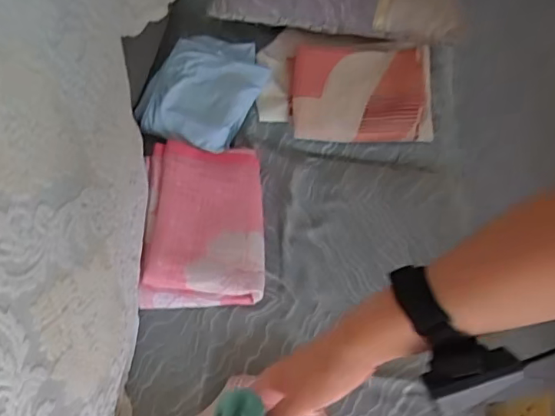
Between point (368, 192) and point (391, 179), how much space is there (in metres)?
0.053

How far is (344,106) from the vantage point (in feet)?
3.133

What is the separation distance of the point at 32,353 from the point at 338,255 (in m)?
0.506

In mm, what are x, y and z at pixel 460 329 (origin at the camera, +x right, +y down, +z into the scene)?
(137, 93, 410)

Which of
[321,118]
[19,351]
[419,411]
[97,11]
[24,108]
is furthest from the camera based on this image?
[321,118]

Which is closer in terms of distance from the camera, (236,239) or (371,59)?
(236,239)

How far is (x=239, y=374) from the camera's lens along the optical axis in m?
0.749

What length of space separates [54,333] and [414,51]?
2.583 feet

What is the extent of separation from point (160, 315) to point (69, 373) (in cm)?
23.7

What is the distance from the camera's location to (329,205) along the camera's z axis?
0.896 metres

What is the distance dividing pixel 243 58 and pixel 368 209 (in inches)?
14.55

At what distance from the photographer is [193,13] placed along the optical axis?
3.389 ft

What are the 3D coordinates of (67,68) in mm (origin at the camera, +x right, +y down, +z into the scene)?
(-261, -174, 606)

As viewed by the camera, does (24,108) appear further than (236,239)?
No

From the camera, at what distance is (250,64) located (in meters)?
0.965

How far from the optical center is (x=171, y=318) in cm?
77.0

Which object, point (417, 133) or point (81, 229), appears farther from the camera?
point (417, 133)

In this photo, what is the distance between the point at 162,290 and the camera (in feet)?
2.480

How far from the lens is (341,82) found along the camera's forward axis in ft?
3.158

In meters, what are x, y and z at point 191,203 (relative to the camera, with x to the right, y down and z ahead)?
(-0.141, -0.007, 0.819)

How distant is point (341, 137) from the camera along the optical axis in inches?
37.18

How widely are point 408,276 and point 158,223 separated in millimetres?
471

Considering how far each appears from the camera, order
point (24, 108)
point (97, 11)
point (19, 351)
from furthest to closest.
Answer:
point (97, 11) > point (24, 108) > point (19, 351)
